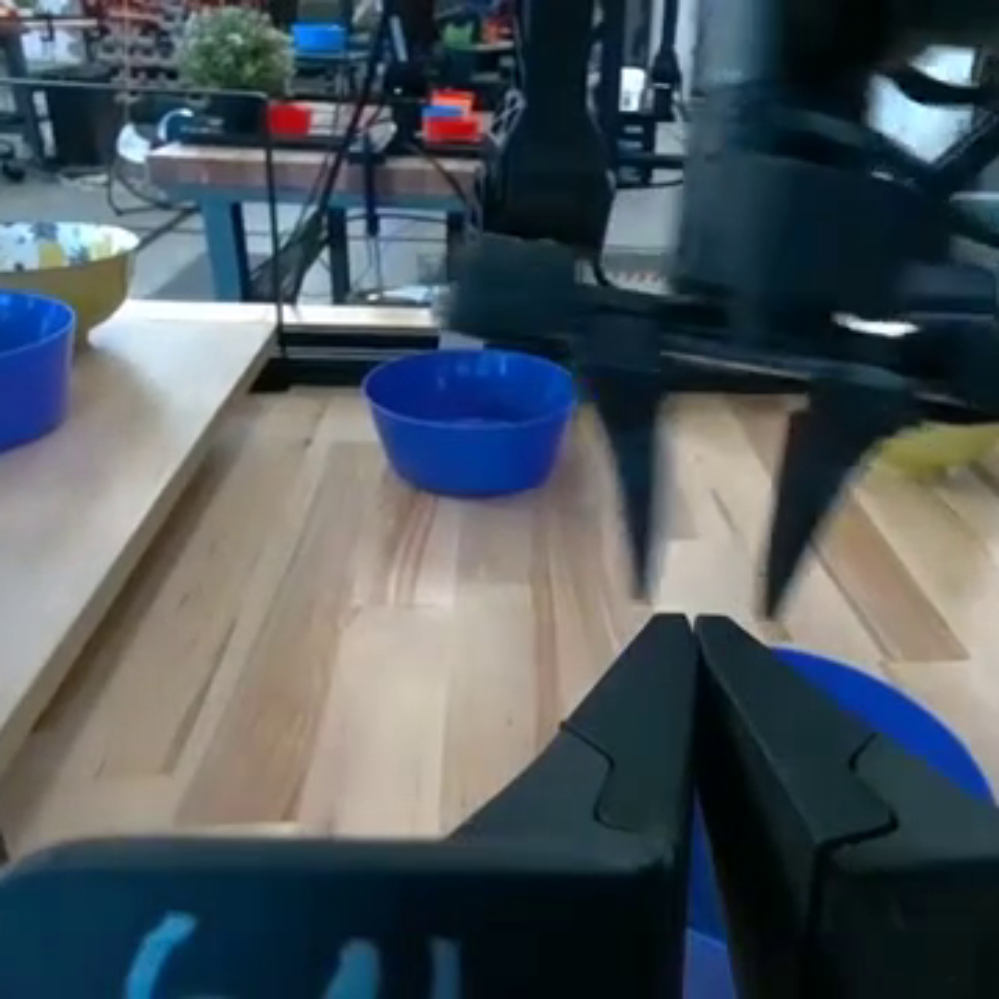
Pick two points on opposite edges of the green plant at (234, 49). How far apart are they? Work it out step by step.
Actual size ≈ 18.6 cm
Edge pixels: (182, 43), (292, 56)
Size in the image = √((292 - 182)² + (56 - 43)²) = 111 px
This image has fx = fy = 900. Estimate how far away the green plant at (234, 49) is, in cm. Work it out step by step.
Distance = focal length × actual size / size in the image = 900 × 18.6 / 111 = 150.8 cm
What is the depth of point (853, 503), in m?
0.513
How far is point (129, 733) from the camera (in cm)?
31.4
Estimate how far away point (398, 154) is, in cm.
155.2
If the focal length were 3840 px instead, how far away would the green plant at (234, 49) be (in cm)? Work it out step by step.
Distance = focal length × actual size / size in the image = 3840 × 18.6 / 111 = 643.5 cm
